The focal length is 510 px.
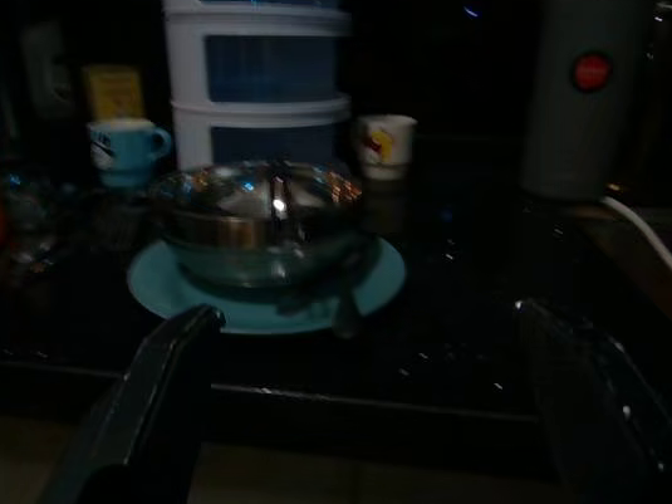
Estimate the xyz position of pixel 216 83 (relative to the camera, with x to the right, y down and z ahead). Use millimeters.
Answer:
(-140, -197, 592)

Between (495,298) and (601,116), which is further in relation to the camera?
(601,116)

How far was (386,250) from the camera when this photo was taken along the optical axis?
44.6cm

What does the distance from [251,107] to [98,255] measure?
23.8 centimetres

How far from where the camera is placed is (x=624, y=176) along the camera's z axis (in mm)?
695

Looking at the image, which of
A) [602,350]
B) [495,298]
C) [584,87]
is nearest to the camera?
[602,350]

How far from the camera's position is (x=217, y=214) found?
427mm

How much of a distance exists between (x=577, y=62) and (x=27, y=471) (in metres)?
0.68

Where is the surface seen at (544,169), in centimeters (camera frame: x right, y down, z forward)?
(26.8, -10.7, 65.5)

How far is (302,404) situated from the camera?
0.30 m

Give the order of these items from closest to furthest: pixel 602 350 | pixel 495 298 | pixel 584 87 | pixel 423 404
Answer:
pixel 602 350 < pixel 423 404 < pixel 495 298 < pixel 584 87

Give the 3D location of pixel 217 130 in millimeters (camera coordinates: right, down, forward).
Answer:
(-140, -145, 601)

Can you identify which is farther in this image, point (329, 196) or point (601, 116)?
point (601, 116)

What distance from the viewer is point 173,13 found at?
0.57m

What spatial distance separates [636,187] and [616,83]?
0.589 feet

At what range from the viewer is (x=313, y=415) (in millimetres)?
296

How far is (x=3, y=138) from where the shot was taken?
2.057 feet

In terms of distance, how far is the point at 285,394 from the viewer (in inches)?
11.72

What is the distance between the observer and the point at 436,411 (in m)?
0.29

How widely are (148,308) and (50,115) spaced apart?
1.462 ft

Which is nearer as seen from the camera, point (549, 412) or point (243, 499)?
point (549, 412)

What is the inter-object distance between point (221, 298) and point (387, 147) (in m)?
0.39

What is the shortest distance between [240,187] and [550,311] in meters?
0.38
